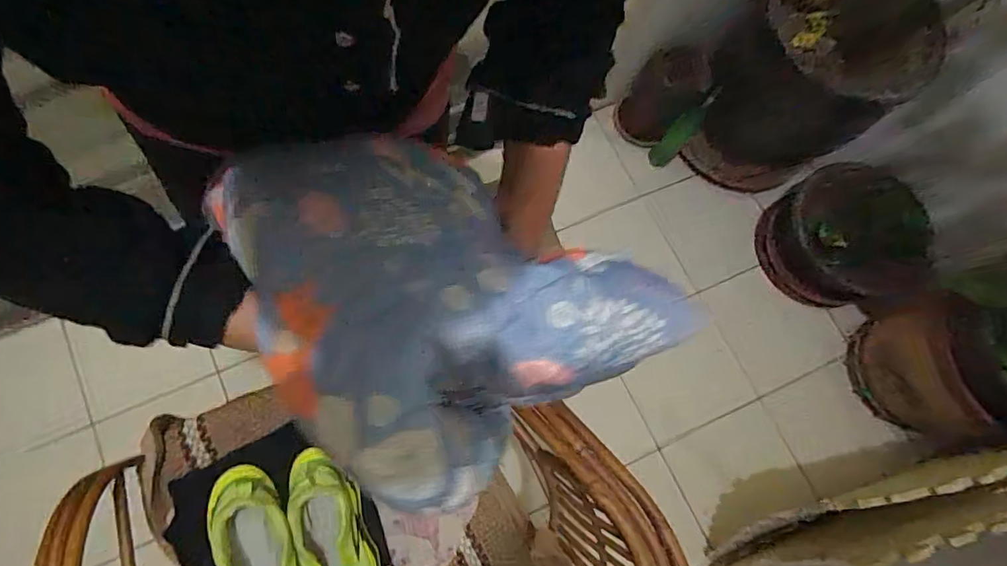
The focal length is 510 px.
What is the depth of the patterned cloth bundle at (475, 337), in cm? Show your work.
Edges: (233, 157), (485, 487)
Physical span: about 22.4 cm
Span in pixels = sqrt((485 - 233)^2 + (487 - 157)^2) = 415 px
Distance from the camera = focal length * physical span / span in pixels = 510 * 22.4 / 415 = 27.5 cm
